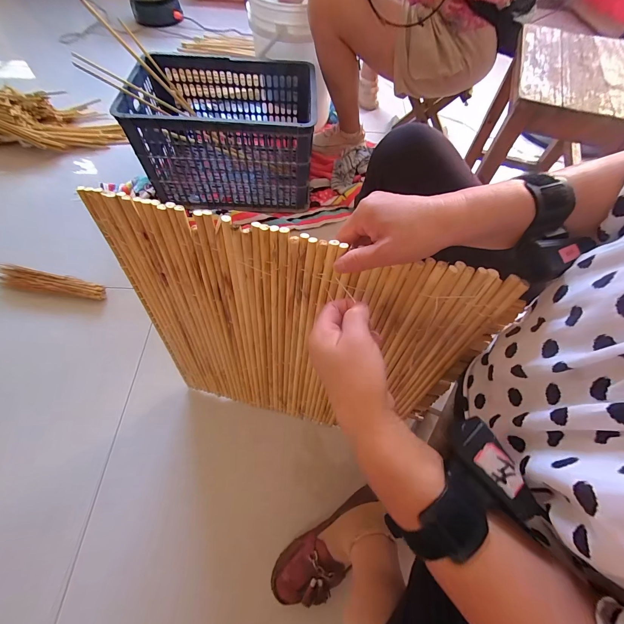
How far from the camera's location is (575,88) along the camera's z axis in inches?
20.77

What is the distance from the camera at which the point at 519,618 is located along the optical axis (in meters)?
0.183

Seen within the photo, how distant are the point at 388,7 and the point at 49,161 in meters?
1.168

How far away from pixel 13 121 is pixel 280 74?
0.906m

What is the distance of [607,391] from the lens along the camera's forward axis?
0.615 feet

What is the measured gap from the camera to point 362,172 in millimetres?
973

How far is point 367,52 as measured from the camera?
30.71 inches

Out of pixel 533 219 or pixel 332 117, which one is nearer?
pixel 533 219

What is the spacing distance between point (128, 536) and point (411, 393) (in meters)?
0.572

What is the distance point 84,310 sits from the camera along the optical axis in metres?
0.770

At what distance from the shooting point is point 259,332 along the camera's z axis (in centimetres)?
42.6

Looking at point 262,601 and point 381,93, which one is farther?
point 381,93

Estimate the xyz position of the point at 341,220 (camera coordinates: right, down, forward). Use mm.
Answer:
(97, -300, 954)

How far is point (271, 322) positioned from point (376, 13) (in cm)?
81.0

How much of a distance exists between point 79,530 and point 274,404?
0.418 meters

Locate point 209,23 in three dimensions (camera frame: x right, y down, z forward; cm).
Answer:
(-52.8, -148.4, 150.5)

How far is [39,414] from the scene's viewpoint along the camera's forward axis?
69.4 centimetres

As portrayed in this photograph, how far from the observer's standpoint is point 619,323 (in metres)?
0.186

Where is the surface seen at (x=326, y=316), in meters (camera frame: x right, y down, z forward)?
(0.013, 0.004, 0.270)

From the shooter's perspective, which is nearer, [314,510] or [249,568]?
[249,568]

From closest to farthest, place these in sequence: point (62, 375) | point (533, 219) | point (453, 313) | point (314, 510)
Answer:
point (533, 219)
point (453, 313)
point (314, 510)
point (62, 375)

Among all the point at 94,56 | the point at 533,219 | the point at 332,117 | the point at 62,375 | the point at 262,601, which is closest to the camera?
the point at 533,219

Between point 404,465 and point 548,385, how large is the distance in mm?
137
